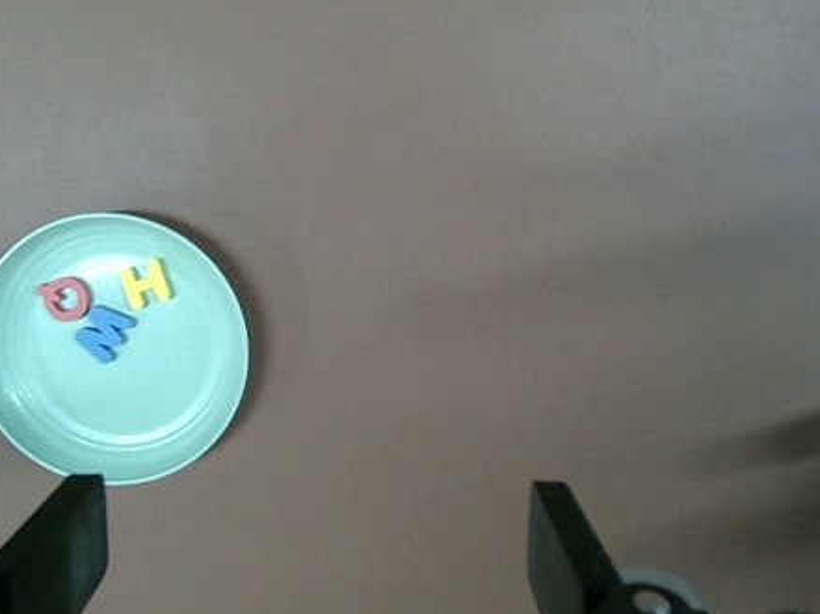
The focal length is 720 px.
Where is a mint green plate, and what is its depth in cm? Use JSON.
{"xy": [132, 417], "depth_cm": 54.0}
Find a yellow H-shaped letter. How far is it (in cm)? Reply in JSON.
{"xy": [155, 281], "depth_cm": 52.6}
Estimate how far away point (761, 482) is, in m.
0.561
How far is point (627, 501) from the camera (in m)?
0.560
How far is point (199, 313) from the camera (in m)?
0.532
